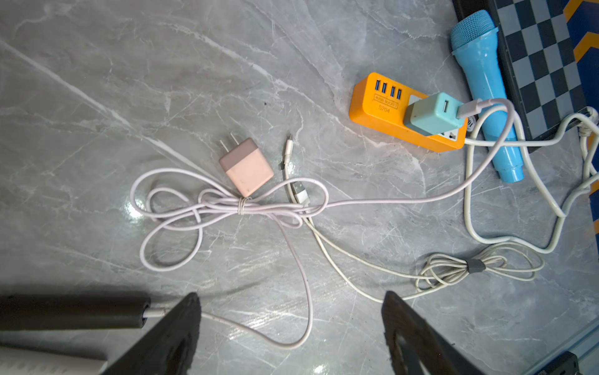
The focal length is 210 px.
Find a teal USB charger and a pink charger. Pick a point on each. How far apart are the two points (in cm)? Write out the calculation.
Teal USB charger: pixel (431, 117), depth: about 22.2 cm
Pink charger: pixel (246, 169), depth: about 21.5 cm
Difference in the image plane: about 20.1 cm
Depth difference = 22.2 - 21.5 = 0.7 cm
Distance = sqrt(difference in the image plane^2 + depth difference^2) = sqrt(20.1^2 + 0.7^2) = 20.1 cm
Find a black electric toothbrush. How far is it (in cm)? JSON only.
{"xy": [70, 311], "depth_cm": 18.2}
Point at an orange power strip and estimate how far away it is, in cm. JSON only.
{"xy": [369, 107], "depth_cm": 24.7}
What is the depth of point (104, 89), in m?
0.206
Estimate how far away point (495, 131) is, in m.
0.308
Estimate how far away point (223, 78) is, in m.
0.235
